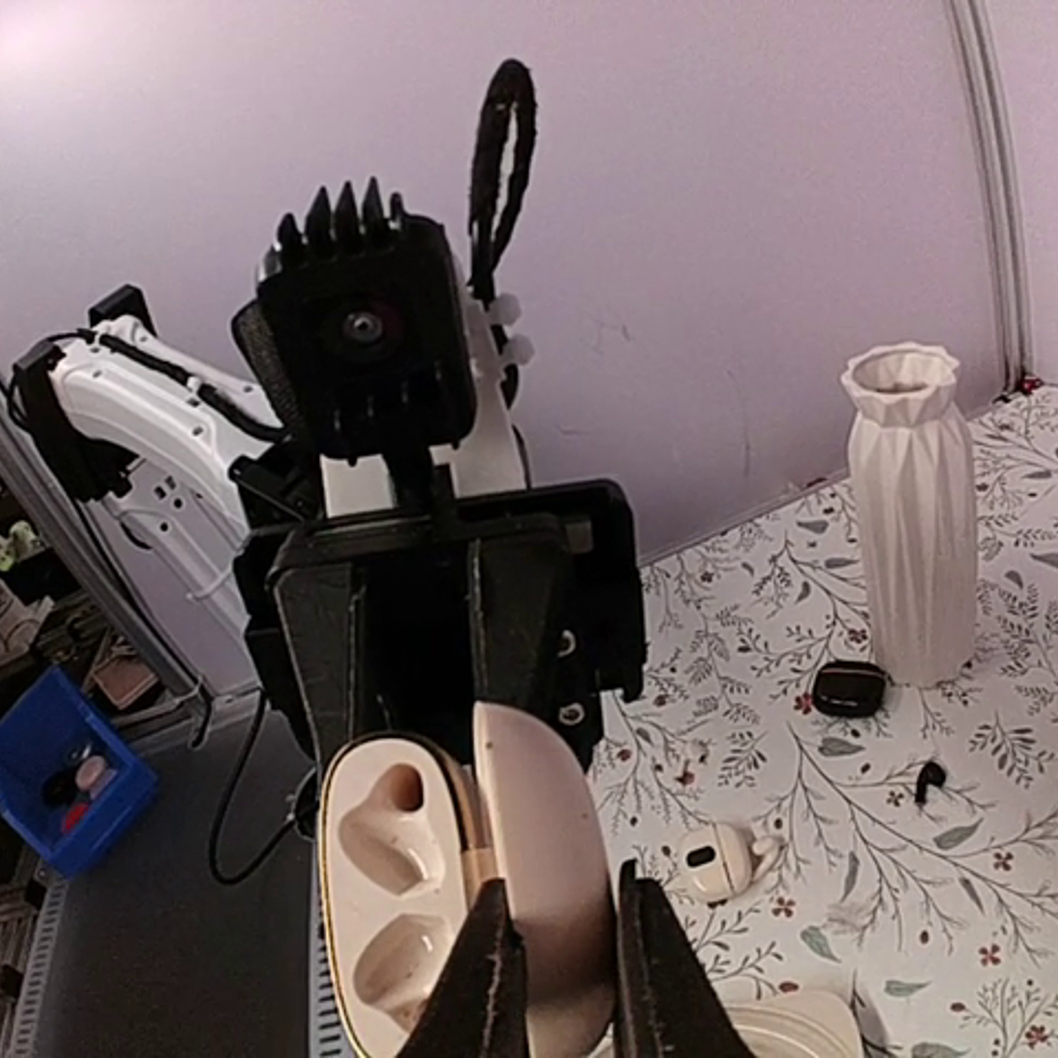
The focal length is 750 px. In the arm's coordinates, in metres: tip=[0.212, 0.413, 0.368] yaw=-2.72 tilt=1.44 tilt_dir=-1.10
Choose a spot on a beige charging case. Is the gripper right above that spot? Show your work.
Beige charging case: at (415, 827)
Spot straight below the gripper: (572, 909)
Offset right in the image ≈ -0.021 m
Offset up in the image ≈ 0.013 m
Image right, in the arm's axes = (cos(yaw), sin(yaw)) = (cos(-2.72), sin(-2.72)) = (-0.912, -0.409)
Image up, in the arm's axes = (-sin(yaw), cos(yaw)) = (0.409, -0.912)
Move = offset right · image right + offset up · image up = -0.021 · (-0.912, -0.409) + 0.013 · (0.409, -0.912) = (0.024, -0.003) m
Target = tip + move = (0.212, 0.413) + (0.024, -0.003) = (0.236, 0.410) m
Length of the move = √(0.024² + (-0.003)²) = 0.024 m
Lined up (within 0.02 m)? 0.024 ≥ 0.02, so no
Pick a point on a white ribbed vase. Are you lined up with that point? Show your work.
White ribbed vase: at (909, 441)
Spot straight below the gripper: (572, 909)
Offset right in the image ≈ 0.156 m
Offset up in the image ≈ 0.302 m
Image right, in the arm's axes = (cos(yaw), sin(yaw)) = (cos(-2.72), sin(-2.72)) = (-0.912, -0.409)
Image up, in the arm's axes = (-sin(yaw), cos(yaw)) = (0.409, -0.912)
Move = offset right · image right + offset up · image up = 0.156 · (-0.912, -0.409) + 0.302 · (0.409, -0.912) = (-0.019, -0.339) m
Target = tip + move = (0.212, 0.413) + (-0.019, -0.339) = (0.193, 0.074) m
Length of the move = √((-0.019)² + (-0.339)²) = 0.340 m
Lined up (within 0.02 m)? 0.340 ≥ 0.02, so no
